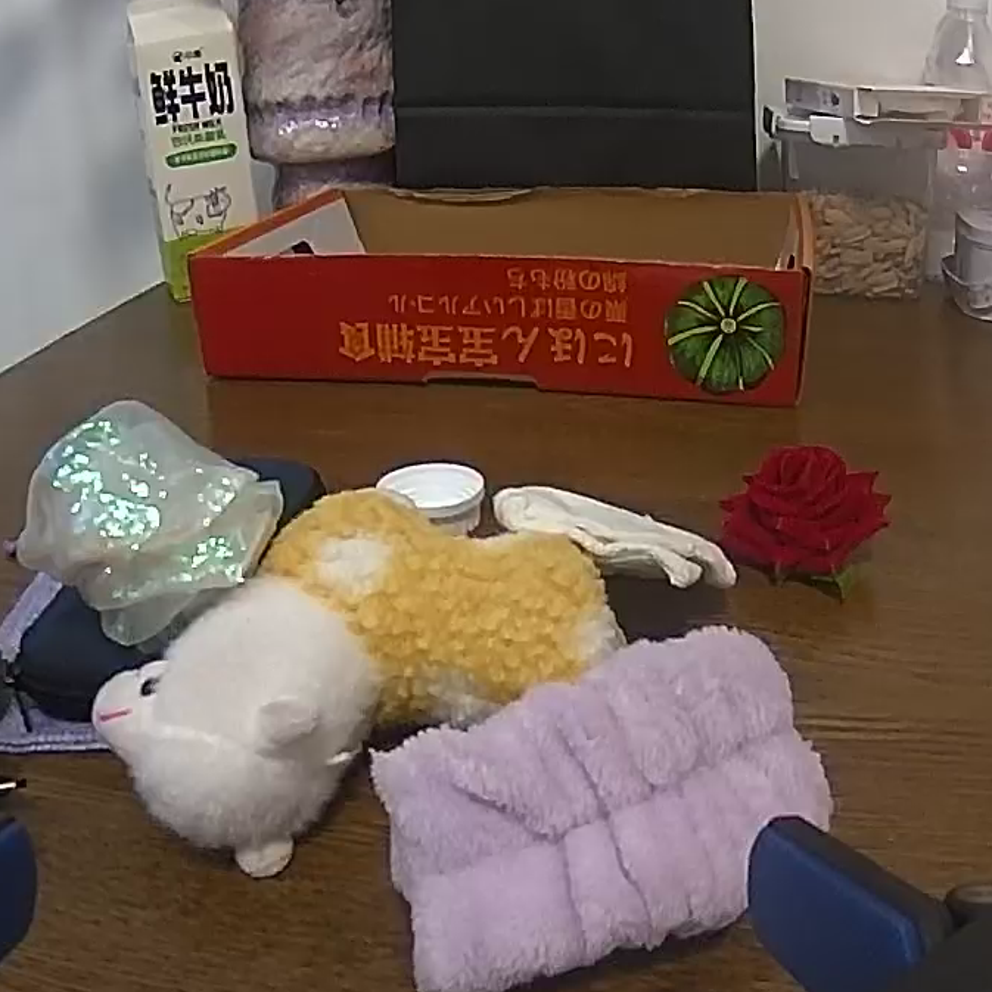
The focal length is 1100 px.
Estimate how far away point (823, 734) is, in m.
0.28
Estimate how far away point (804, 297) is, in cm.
46.7
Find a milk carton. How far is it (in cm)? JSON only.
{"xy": [183, 31], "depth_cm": 68.7}
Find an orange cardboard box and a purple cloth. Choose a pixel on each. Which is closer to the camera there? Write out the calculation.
Orange cardboard box: pixel (584, 291), depth ≈ 50.0 cm
Purple cloth: pixel (584, 824), depth ≈ 20.8 cm
Comparison: 20.8 < 50.0
Closer to the camera: purple cloth
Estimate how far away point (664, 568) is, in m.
0.29
